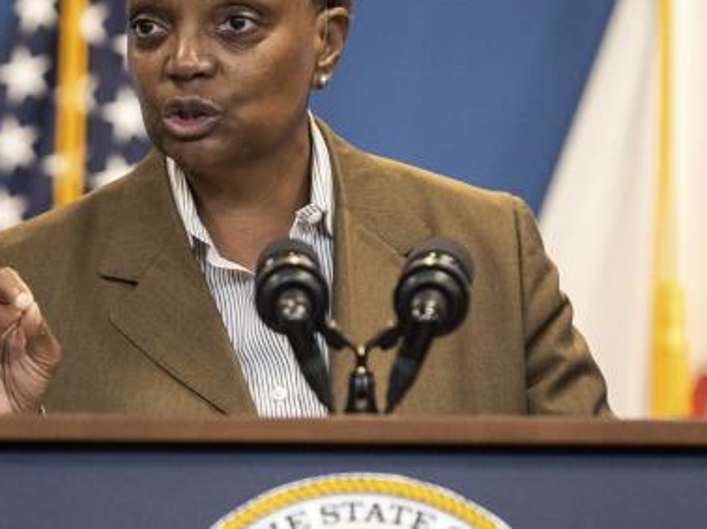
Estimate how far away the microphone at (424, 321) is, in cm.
404.7
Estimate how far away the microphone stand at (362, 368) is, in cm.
405.6
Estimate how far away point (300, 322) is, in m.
4.047
